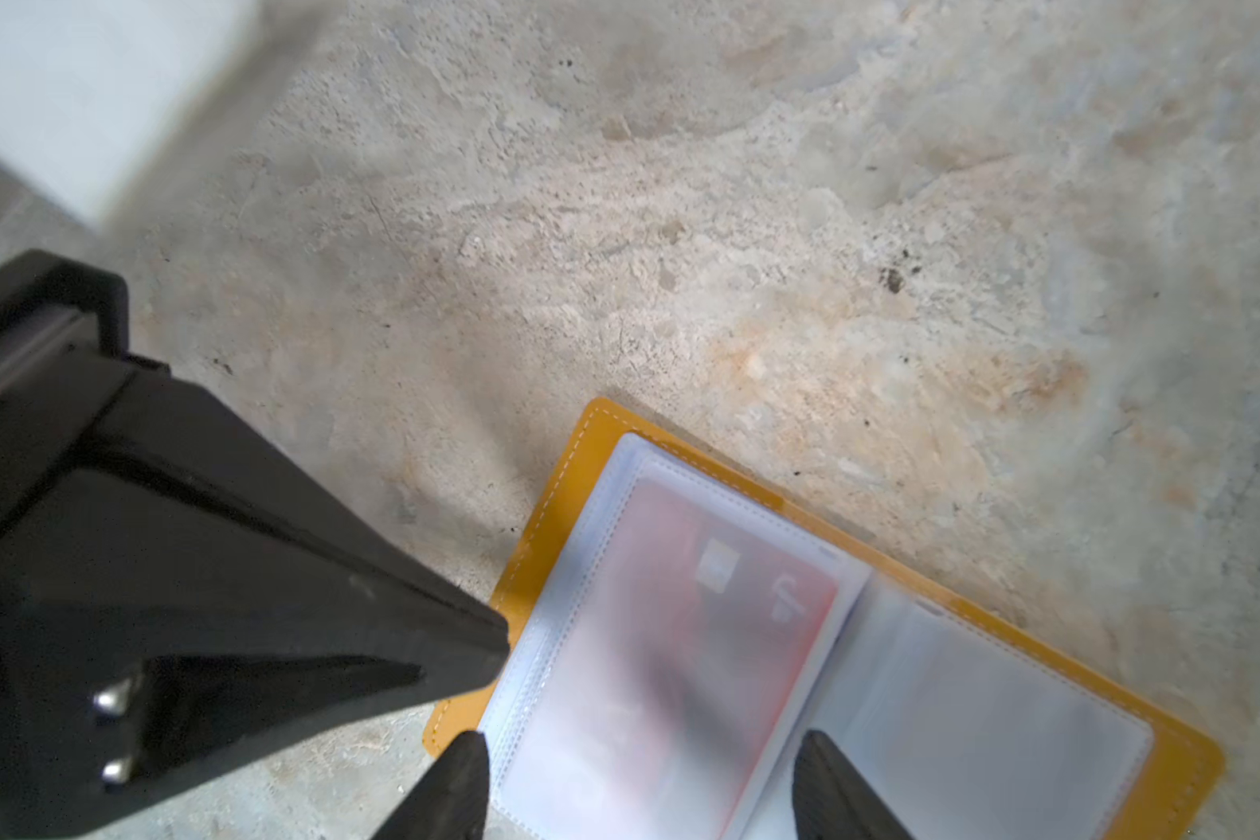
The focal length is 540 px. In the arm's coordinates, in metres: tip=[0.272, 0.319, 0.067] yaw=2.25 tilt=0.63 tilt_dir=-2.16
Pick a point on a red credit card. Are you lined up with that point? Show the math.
Red credit card: pixel (688, 645)
Where the gripper would land if lowered vertically: (659, 697)
Error right in the image ~ 0.007 m
Error up in the image ~ 0.012 m
Image right, in the arm's axes = (cos(yaw), sin(yaw)) = (cos(2.25), sin(2.25)) = (-0.628, 0.778)
Image up, in the arm's axes = (-sin(yaw), cos(yaw)) = (-0.778, -0.628)
Move = error right * image right + error up * image up = 0.007 * (-0.628, 0.778) + 0.012 * (-0.778, -0.628) = (-0.014, -0.002) m
Target = tip + move = (0.272, 0.319) + (-0.014, -0.002) = (0.258, 0.317) m
Length of the move = sqrt((-0.014)**2 + (-0.002)**2) = 0.014 m
Lined up (within 0.02 m)? 0.014 < 0.02, so yes
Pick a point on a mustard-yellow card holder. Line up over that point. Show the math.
Mustard-yellow card holder: pixel (1184, 776)
Where the gripper would land if lowered vertically: (659, 697)
Error right in the image ~ 0.112 m
Error up in the image ~ -0.011 m
Image right, in the arm's axes = (cos(yaw), sin(yaw)) = (cos(2.25), sin(2.25)) = (-0.628, 0.778)
Image up, in the arm's axes = (-sin(yaw), cos(yaw)) = (-0.778, -0.628)
Move = error right * image right + error up * image up = 0.112 * (-0.628, 0.778) + (-0.011) * (-0.778, -0.628) = (-0.062, 0.094) m
Target = tip + move = (0.272, 0.319) + (-0.062, 0.094) = (0.210, 0.413) m
Length of the move = sqrt((-0.062)**2 + 0.094**2) = 0.113 m
Lined up before moving (within 0.02 m)? 0.113 >= 0.02, so no
